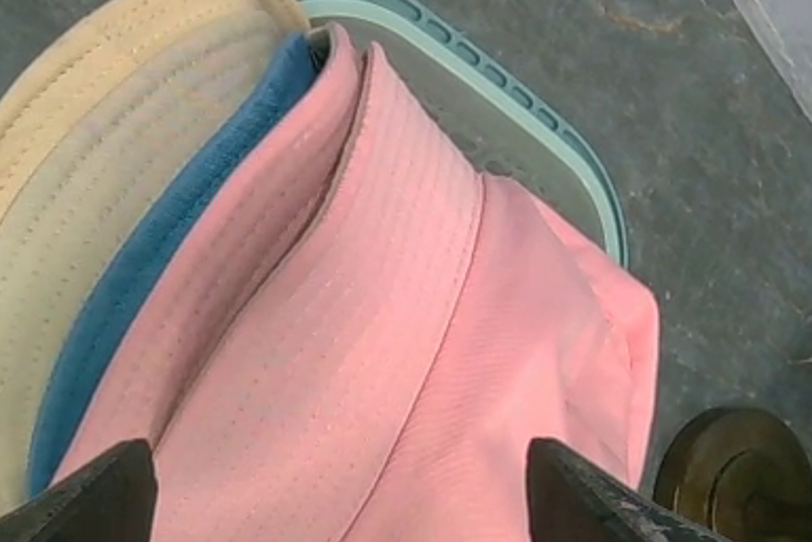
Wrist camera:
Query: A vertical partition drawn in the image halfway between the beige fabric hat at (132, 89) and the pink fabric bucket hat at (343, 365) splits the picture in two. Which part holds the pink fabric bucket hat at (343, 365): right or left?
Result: right
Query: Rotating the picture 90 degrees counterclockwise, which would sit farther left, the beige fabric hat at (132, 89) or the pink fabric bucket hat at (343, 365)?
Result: the beige fabric hat
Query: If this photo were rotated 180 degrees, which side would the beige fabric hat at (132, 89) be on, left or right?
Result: right
